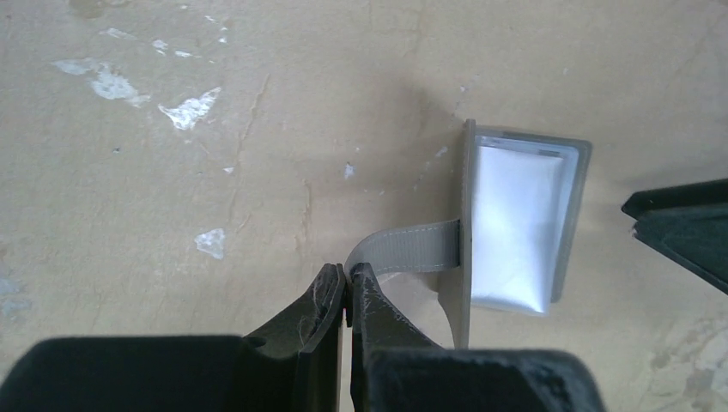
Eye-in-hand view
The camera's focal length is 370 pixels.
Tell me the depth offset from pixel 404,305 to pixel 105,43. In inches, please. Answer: -2.2
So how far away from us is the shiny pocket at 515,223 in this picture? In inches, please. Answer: 8.7
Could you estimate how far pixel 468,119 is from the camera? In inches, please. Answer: 8.2
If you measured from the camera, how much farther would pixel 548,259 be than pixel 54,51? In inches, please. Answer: 2.3
